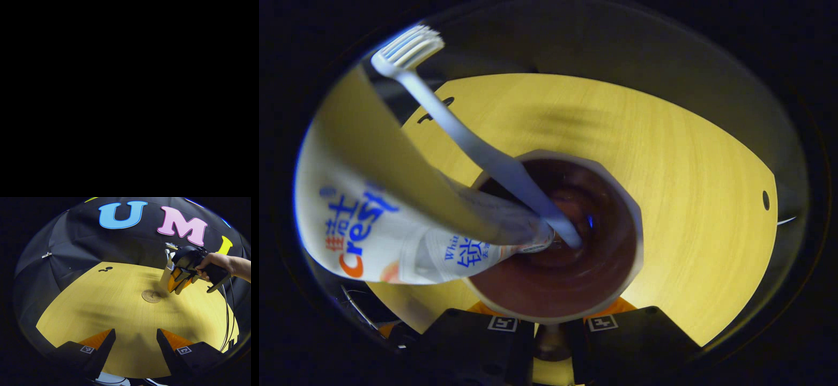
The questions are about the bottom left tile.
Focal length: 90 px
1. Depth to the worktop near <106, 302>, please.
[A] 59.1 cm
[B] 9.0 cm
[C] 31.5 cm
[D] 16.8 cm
[C] 31.5 cm
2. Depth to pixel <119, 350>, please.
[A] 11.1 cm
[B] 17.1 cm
[B] 17.1 cm
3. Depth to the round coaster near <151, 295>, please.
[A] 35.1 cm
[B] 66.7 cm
[A] 35.1 cm
